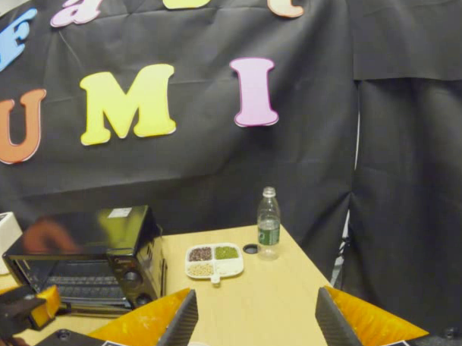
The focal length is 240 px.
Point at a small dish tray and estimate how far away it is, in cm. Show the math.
Position in the image: (204, 262)
Opposite edges: (185, 263), (242, 258)
Apparent size = sqrt((242 - 185)**2 + (263 - 258)**2) = 57 px
Actual size ~ 15.2 cm
Depth = focal length * actual size / apparent size = 240 * 15.2 / 57 = 64.0 cm
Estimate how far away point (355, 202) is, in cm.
101.4
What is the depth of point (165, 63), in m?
0.70
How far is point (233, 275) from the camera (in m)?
0.57
